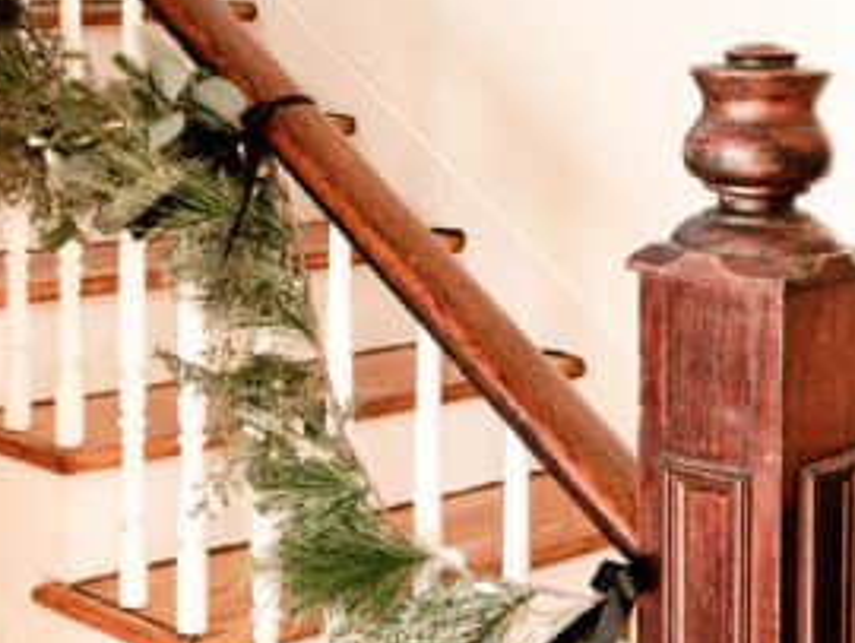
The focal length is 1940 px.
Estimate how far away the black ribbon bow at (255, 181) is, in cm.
204.1
